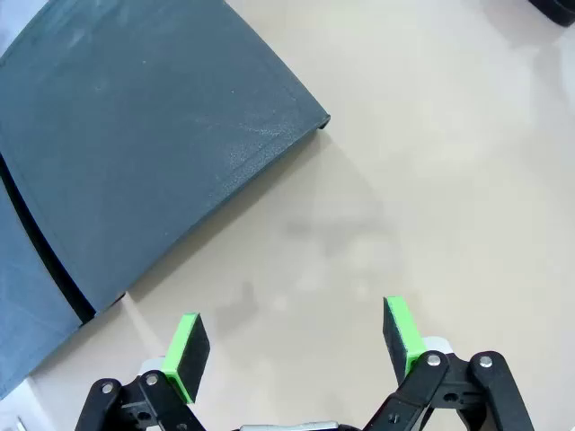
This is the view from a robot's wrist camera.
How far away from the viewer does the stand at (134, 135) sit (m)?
Around 0.192 m.
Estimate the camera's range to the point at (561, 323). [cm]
Roughly 20.2 cm.
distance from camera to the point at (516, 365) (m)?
0.206 m from the camera.
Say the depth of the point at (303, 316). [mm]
240 mm, roughly.
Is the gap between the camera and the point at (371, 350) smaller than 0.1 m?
no
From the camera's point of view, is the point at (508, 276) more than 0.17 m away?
yes
